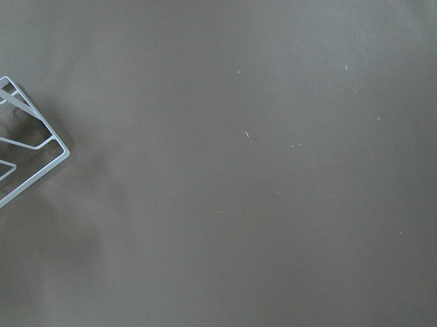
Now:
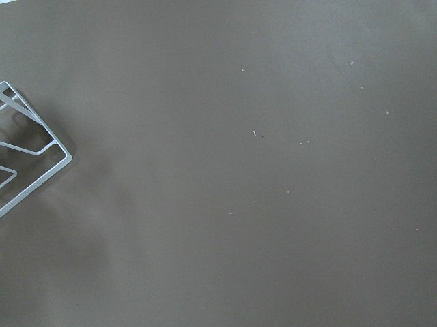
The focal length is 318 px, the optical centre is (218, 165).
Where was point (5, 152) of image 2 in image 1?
[4, 147]
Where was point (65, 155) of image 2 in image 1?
[63, 150]
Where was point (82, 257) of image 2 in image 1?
[78, 249]
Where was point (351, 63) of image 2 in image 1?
[346, 68]
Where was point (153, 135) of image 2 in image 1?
[148, 133]
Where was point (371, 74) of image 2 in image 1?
[364, 79]
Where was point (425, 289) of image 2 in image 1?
[406, 290]
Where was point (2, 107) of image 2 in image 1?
[2, 102]
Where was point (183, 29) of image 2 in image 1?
[181, 29]
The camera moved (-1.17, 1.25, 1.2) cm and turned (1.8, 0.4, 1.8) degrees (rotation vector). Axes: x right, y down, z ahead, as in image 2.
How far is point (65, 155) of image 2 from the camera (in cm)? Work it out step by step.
Same point in image 1: (63, 150)
Lens distortion: small
With the camera's turn undone = (63, 150) rotated by (-1.8, -0.4, -1.8) degrees = (60, 165)
Disparity in y = 165 − 155 = 10 px
Pixels from centre = 165 − 165 = 0 px
Depth = (focal length × move down − pixels from centre × move ahead) ÷ disparity = (318 × 1.25 − 0 × 1.2) ÷ 10 = (397.5 − 0) ÷ 10 = 397.5 ÷ 10 = 39.8 cm
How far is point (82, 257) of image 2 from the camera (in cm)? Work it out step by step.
Same point in image 1: (78, 249)
Lens distortion: small
With the camera's turn undone = (78, 249) rotated by (-1.8, -0.4, -1.8) degrees = (77, 265)
Disparity in y = 265 − 257 = 8 px, too small to triangulate
Estimated depth ≈ 36.9 cm
